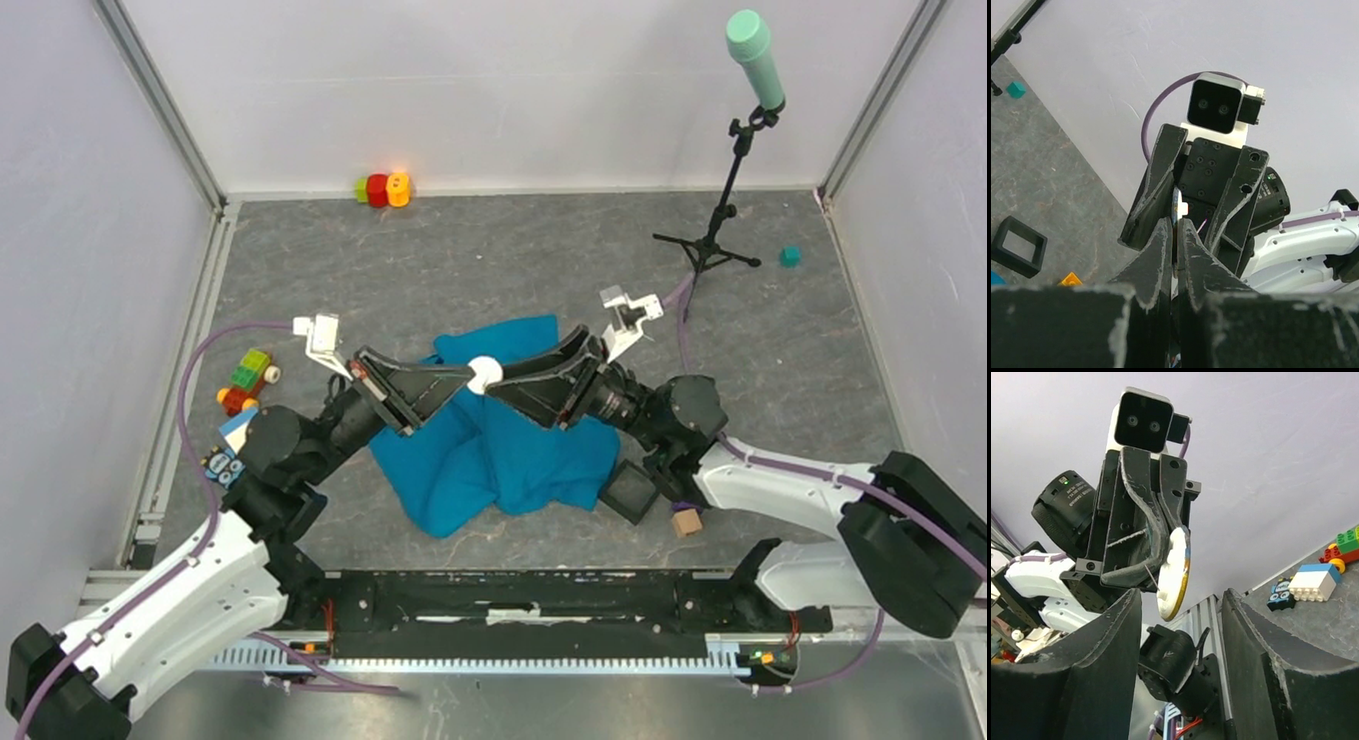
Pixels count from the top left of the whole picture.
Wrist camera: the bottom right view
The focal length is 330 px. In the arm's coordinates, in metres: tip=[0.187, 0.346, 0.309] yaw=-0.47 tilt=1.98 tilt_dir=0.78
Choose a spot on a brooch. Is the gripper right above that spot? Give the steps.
Brooch: pixel (1175, 573)
Where the gripper would land: (1181, 594)
Error right in the image ≈ 0.005 m
Error up in the image ≈ -0.003 m
Image right, in the arm's axes = (cos(yaw), sin(yaw)) = (cos(-0.47), sin(-0.47)) = (0.892, -0.453)
Image up, in the arm's axes = (-sin(yaw), cos(yaw)) = (0.453, 0.892)
Move = error right * image right + error up * image up = 0.005 * (0.892, -0.453) + (-0.003) * (0.453, 0.892) = (0.003, -0.005) m
New position = tip + move = (0.187, 0.346) + (0.003, -0.005) = (0.190, 0.341) m
Distance to move = sqrt(0.003^2 + (-0.005)^2) = 0.006 m
Lined up (within 0.02 m)? 0.006 < 0.02, so yes
